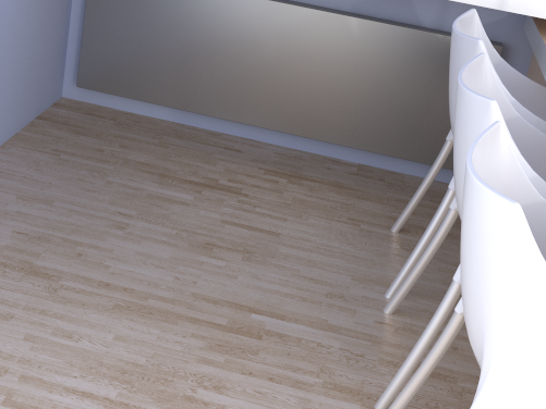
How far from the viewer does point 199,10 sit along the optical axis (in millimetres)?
3634

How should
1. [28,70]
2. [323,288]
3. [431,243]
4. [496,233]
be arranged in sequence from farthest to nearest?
[28,70] > [323,288] > [431,243] > [496,233]

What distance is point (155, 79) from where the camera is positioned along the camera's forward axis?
3766mm

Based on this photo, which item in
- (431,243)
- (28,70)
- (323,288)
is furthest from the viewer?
(28,70)

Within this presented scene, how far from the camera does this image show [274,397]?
2318mm

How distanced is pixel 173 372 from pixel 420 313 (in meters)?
0.83

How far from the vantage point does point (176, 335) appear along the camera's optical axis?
2477mm

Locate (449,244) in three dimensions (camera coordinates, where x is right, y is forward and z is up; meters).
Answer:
(0.59, 3.31, -0.13)

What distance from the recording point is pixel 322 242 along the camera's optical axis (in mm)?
3142

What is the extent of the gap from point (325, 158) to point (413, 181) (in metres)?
0.35

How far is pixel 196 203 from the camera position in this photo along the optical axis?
3.23m

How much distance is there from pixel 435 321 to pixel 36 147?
1.73 meters

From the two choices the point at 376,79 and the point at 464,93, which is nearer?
the point at 464,93

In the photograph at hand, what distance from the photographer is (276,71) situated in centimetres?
368

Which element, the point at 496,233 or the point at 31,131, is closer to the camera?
the point at 496,233

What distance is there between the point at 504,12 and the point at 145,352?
196 centimetres

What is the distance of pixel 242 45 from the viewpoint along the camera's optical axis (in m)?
3.66

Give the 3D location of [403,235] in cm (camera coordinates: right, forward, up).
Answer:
(44, 331, -10)

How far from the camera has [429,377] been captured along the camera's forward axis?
2533mm

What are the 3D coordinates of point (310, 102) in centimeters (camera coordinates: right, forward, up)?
(14, 371, 39)

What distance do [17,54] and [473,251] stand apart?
6.98ft

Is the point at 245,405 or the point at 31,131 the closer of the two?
the point at 245,405

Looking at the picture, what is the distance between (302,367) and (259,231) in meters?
0.75
